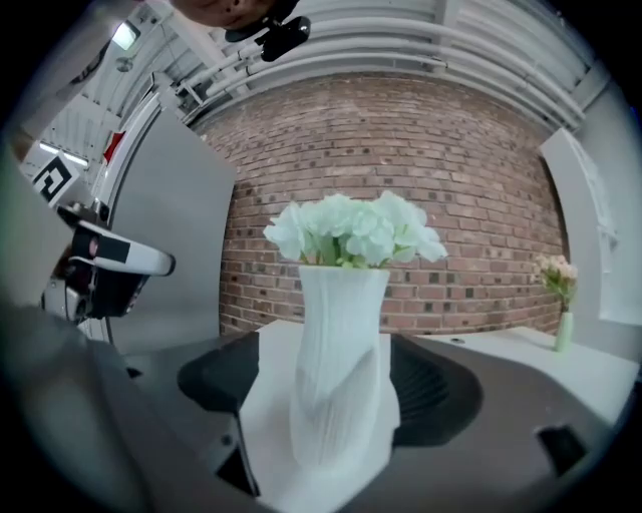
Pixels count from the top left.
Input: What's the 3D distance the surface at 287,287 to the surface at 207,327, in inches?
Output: 17.4
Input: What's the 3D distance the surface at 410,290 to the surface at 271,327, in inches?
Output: 22.4
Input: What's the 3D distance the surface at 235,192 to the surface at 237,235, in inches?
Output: 10.6
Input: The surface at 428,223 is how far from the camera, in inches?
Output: 21.2
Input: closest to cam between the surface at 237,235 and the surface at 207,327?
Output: surface at 207,327
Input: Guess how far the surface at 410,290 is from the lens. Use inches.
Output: 21.0
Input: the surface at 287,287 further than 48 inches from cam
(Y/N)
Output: N.
